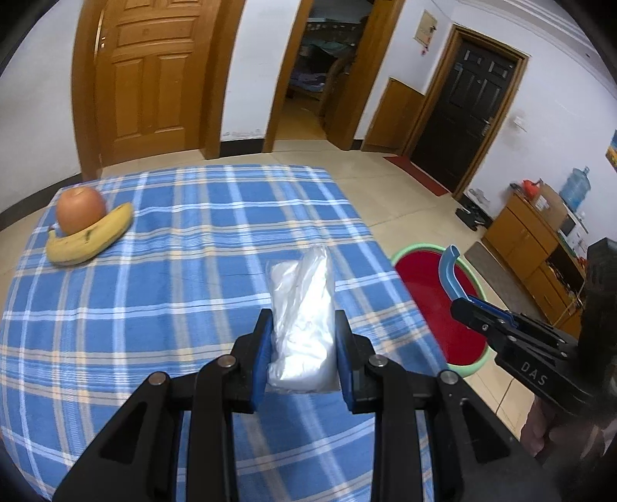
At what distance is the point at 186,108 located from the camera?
124.8 centimetres

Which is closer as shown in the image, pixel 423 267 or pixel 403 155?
pixel 423 267

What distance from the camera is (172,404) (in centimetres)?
5.7

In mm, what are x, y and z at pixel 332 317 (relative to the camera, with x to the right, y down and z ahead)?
(12, 29, 107)

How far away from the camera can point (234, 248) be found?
265 millimetres

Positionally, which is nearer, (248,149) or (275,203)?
(275,203)

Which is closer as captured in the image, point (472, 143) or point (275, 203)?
point (275, 203)

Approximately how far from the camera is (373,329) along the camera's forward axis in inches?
9.32

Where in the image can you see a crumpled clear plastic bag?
[305, 309]

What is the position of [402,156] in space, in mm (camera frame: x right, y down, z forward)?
(1221, -1249, 2653)

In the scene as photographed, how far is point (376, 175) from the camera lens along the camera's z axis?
1.949m

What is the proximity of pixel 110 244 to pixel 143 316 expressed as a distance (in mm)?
111

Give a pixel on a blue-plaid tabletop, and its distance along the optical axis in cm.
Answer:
(185, 294), 21.0 cm

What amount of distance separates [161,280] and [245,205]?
0.519 feet

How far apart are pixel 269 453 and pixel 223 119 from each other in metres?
1.656

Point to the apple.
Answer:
(80, 211)

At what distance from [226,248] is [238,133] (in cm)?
151.1

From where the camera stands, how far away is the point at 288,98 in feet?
11.156

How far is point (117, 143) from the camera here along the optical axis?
1093 mm

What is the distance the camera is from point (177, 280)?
0.216m
